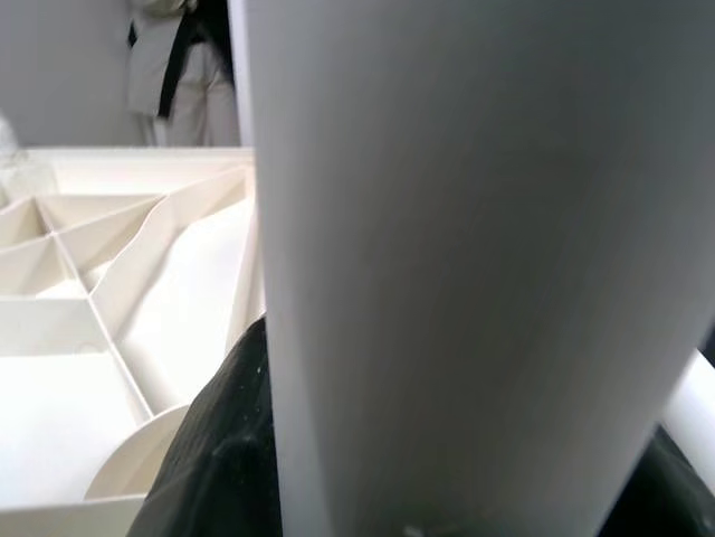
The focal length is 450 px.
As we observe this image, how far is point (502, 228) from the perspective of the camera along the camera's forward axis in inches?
1.96

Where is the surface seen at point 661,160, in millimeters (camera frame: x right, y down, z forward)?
(33, -11, 48)

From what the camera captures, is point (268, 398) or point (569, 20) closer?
point (569, 20)

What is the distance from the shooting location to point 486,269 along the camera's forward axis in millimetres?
52

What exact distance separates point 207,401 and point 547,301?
4.9 centimetres

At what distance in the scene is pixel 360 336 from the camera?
0.06 metres

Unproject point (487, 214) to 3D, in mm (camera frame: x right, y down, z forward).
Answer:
(14, -5, 49)

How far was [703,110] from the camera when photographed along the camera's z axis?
46 mm

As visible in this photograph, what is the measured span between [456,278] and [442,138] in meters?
0.02

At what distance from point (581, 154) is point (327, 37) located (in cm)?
3.0

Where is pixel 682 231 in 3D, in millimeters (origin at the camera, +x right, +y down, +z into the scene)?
(38, -4, 52)

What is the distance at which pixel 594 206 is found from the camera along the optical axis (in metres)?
0.05

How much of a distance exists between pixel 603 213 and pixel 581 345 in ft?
0.06

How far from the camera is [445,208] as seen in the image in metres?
0.05

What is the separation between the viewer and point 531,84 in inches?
1.75

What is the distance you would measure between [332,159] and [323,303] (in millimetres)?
19

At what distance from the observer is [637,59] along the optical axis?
4.4 cm

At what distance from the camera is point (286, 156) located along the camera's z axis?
5.8 cm
